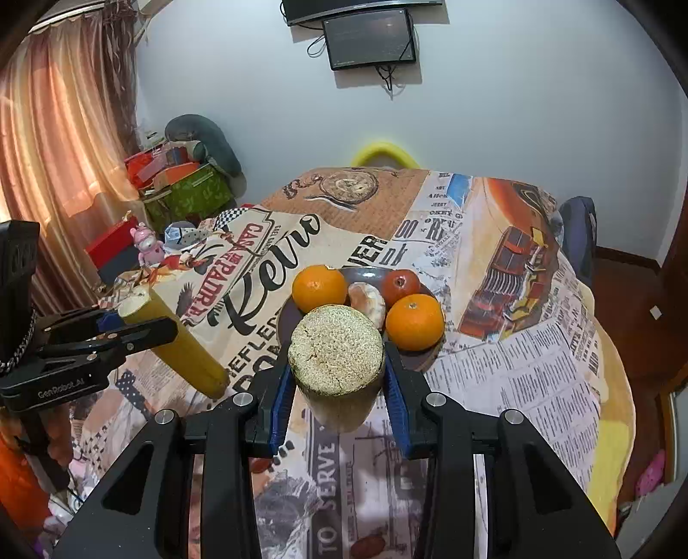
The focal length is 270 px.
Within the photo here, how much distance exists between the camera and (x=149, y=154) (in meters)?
1.302

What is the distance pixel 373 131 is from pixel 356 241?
99.0 centimetres

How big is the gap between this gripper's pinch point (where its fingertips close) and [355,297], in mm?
209

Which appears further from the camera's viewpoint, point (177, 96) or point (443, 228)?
point (177, 96)

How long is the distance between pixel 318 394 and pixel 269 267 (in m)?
0.349

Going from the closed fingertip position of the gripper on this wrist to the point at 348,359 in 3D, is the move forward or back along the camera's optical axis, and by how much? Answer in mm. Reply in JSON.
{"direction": "back", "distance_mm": 33}

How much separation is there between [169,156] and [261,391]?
1.675 m

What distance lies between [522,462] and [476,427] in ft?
0.067

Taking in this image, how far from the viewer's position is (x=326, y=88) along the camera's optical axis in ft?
3.467

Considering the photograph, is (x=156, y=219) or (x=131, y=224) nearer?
(x=131, y=224)

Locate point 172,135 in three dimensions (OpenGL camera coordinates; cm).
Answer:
(-105.1, 95.8, -127.3)

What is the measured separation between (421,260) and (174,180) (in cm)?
141.5

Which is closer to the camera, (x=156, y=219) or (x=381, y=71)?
(x=381, y=71)

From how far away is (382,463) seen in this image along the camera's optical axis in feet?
0.626

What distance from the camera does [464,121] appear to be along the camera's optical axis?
37.99 inches

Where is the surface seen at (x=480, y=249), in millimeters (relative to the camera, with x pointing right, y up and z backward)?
(224, 55, -369)

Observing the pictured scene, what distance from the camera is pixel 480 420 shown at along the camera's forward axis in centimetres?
6.6

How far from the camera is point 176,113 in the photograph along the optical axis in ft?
4.316

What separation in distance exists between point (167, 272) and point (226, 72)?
1.418 meters

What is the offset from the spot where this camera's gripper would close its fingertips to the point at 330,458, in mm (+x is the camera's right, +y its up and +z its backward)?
(-6, -116, -69)

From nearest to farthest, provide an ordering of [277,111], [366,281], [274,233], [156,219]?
[366,281], [274,233], [277,111], [156,219]

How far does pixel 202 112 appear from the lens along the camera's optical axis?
1.285 m

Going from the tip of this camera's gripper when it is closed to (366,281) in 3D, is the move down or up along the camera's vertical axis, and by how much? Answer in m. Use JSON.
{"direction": "up", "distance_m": 0.040}

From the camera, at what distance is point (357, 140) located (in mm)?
1211

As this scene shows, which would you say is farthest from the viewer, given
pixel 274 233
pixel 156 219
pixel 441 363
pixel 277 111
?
pixel 156 219

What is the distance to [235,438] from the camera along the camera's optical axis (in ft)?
0.197

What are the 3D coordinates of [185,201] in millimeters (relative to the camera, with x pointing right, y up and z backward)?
(-846, 471, -1273)
